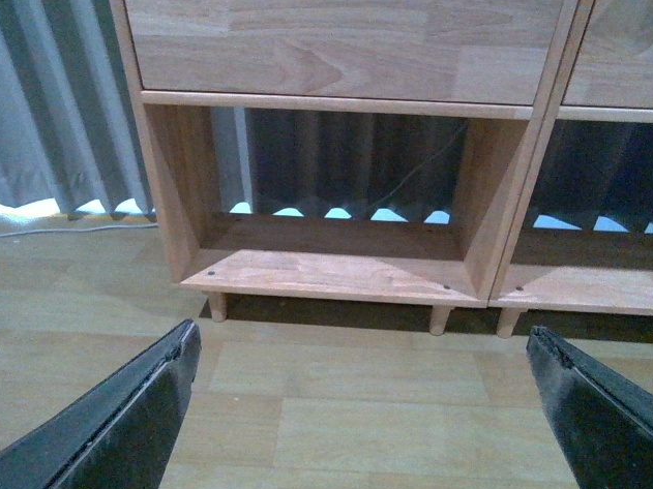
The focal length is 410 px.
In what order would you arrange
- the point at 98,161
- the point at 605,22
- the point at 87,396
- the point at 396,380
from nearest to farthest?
the point at 87,396, the point at 605,22, the point at 396,380, the point at 98,161

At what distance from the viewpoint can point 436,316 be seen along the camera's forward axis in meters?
0.812

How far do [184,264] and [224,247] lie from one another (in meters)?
0.091

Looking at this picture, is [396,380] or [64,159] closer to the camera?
[396,380]

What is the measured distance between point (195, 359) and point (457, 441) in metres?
0.674

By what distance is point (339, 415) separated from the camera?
690 mm

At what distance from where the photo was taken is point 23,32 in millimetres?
933

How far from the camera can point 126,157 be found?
1.015 meters

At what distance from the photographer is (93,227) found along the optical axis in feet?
3.671

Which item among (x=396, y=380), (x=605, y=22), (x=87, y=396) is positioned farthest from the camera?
(x=396, y=380)

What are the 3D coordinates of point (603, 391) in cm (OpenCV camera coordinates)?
(5.2, 2.8, 7.6)

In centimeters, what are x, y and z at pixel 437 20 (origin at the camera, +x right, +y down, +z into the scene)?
(14.0, -28.3, 52.2)

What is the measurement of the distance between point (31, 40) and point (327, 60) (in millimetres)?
807

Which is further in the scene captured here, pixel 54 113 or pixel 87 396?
pixel 54 113

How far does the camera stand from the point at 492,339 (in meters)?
0.849

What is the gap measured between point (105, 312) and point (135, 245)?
0.240m

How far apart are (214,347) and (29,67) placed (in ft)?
2.581

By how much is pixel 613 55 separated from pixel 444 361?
1.829 feet

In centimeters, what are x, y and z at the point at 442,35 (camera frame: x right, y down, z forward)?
(14.8, -26.8, 53.0)

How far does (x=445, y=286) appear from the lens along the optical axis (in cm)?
79.0

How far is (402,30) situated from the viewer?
0.529m

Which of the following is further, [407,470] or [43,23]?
[43,23]

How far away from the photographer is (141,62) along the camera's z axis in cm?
57.3
